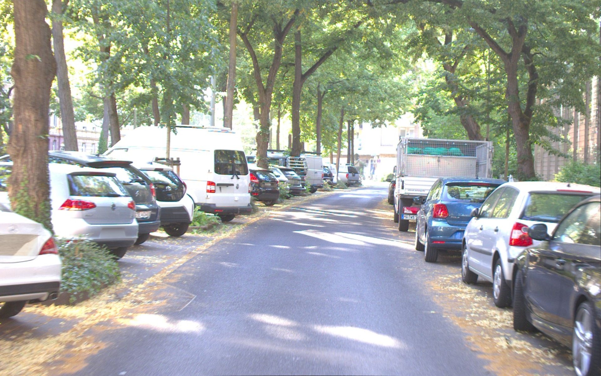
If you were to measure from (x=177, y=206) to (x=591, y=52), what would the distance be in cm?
1325

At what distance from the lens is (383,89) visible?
66314 mm

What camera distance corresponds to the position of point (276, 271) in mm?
16211

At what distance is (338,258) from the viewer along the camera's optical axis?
18.7 meters

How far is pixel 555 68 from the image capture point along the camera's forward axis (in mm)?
34427

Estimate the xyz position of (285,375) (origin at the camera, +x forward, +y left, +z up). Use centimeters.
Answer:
(813, 10, -144)

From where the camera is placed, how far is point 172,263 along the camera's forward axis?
56.0 feet

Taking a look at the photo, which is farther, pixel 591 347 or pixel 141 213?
pixel 141 213

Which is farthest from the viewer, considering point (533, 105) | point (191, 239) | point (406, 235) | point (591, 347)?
point (533, 105)

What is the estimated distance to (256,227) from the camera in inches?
1082

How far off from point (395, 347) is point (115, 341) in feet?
8.27

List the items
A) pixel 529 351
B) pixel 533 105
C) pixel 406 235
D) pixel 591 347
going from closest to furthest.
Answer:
pixel 591 347 → pixel 529 351 → pixel 406 235 → pixel 533 105

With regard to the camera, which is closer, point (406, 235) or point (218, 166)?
point (406, 235)

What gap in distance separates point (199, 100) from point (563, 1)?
43.1 feet

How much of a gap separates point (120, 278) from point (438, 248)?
6.10 m

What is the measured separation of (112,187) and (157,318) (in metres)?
5.48

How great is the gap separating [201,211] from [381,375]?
14.2m

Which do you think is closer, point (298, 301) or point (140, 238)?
point (298, 301)

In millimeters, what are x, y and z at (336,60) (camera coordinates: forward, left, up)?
(54871, -1971, 6294)

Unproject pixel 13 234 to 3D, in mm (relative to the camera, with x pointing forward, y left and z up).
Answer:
(9450, 2510, -439)

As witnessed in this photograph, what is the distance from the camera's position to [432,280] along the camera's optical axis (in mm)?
15323

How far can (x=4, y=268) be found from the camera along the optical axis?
9339 mm

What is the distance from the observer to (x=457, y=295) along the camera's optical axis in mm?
13731
